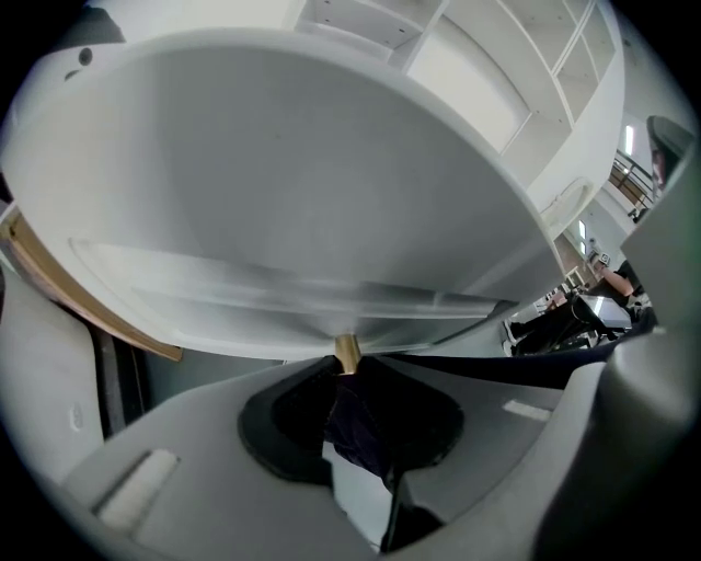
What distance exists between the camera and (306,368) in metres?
0.075
